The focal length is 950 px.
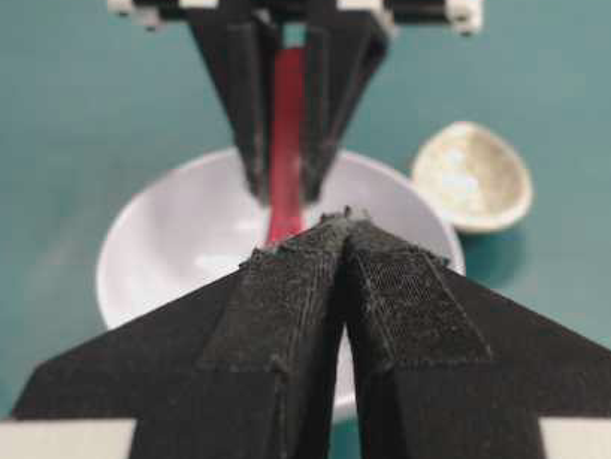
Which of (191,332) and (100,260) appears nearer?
(191,332)

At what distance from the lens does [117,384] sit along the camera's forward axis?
0.06 meters

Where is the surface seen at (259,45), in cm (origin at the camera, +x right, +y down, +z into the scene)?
(-1.5, -5.8, 29.7)

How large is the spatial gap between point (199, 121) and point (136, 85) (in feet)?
0.16

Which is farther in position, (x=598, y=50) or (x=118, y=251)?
(x=598, y=50)

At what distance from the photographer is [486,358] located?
0.215 ft

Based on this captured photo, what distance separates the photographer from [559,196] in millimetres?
496

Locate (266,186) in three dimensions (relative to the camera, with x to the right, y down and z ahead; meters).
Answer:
(-0.012, -0.014, 0.300)

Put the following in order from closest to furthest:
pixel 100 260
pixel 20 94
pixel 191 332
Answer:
pixel 191 332, pixel 100 260, pixel 20 94

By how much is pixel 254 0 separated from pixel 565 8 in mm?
376

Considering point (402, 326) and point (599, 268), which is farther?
point (599, 268)

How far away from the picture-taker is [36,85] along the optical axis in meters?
0.55

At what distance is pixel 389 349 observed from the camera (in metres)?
0.07

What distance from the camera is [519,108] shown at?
21.59 inches

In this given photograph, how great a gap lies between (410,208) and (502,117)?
5.75 inches

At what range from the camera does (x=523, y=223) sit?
0.48 m

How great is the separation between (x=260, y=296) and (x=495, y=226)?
0.38 meters

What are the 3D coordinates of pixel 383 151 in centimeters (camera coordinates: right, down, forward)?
(4.2, -4.2, 51.7)

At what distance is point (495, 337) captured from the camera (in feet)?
0.23

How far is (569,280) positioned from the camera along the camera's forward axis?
1.499ft

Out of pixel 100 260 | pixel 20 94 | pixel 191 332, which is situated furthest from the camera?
pixel 20 94

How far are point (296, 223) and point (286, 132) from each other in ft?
0.10

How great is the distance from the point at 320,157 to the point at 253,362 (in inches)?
9.00
